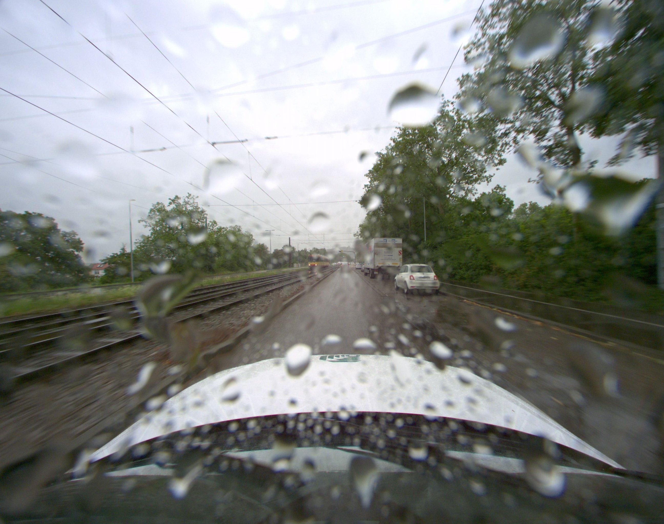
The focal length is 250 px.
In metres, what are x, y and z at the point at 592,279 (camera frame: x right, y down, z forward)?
(8.74, 0.64, 8.49)

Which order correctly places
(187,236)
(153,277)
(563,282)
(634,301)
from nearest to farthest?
(634,301) < (563,282) < (153,277) < (187,236)

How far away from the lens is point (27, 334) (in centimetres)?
500

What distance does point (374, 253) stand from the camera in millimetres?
22180

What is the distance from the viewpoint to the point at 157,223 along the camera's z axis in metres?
37.7

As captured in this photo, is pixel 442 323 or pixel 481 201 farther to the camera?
pixel 481 201

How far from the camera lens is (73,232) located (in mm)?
34465

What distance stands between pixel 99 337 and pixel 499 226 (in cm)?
2494

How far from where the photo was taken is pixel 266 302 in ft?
29.7

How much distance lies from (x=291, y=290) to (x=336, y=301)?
12.7ft

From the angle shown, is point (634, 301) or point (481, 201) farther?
point (481, 201)

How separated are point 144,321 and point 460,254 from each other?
59.4 feet

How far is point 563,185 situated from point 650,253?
169 inches

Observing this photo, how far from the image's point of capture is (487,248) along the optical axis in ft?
49.2

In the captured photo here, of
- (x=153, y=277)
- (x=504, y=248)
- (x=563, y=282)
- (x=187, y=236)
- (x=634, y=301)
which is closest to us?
(x=634, y=301)

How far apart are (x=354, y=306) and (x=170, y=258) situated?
40.1 meters

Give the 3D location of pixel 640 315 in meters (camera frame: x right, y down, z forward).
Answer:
(7.57, 1.35, 6.18)

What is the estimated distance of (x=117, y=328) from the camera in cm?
578

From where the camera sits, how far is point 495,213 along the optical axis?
86.1 ft

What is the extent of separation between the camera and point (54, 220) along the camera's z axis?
33.6 m

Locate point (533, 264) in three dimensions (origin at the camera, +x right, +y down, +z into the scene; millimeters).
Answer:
(8554, 152, 10808)

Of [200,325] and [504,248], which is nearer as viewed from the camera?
[200,325]

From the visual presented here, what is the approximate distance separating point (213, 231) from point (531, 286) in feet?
184
